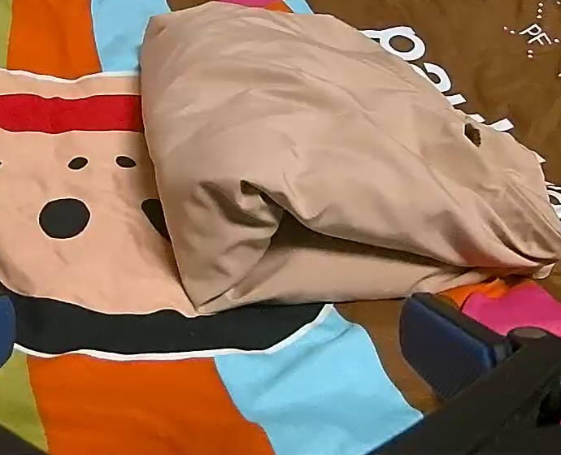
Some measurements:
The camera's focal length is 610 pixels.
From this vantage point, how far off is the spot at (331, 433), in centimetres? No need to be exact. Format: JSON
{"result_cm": 27}

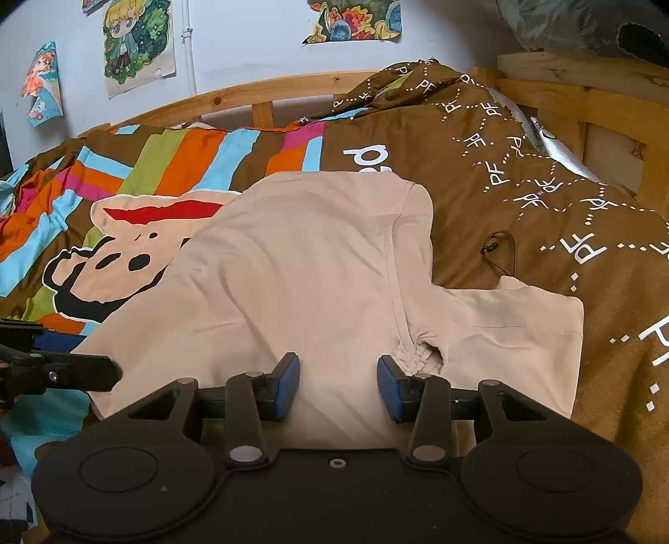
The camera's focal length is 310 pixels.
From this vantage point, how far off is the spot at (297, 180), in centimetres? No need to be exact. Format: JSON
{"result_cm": 26}

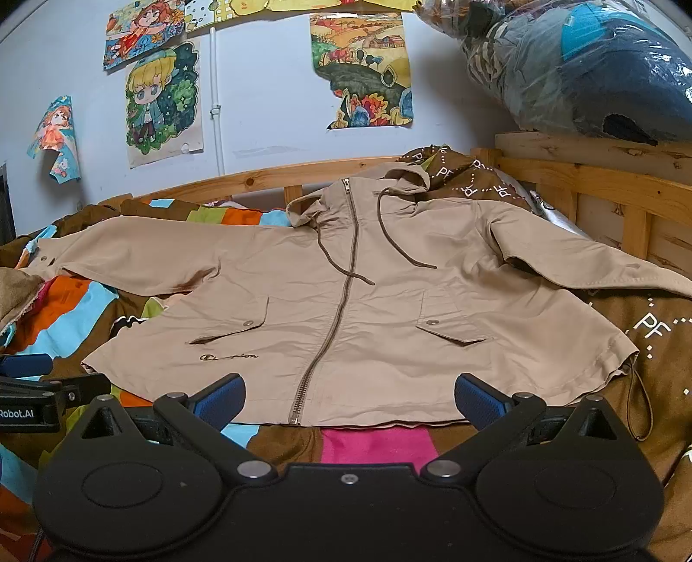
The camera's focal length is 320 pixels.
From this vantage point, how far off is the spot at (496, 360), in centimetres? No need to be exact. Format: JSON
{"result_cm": 27}

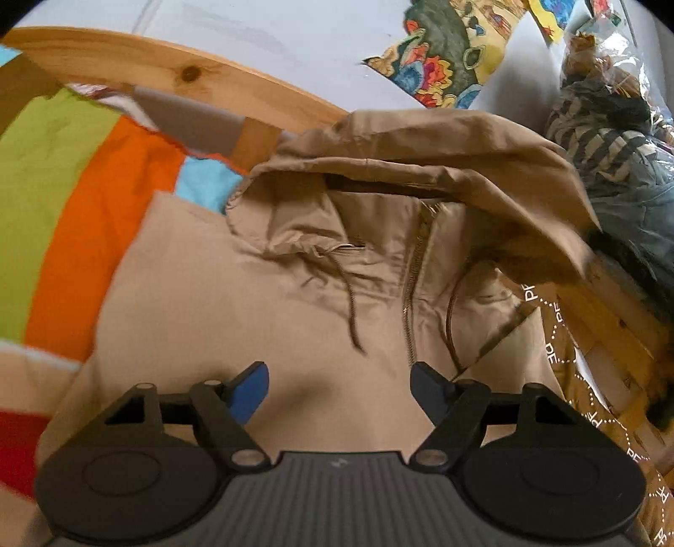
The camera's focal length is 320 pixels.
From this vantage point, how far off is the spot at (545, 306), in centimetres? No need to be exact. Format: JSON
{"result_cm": 39}

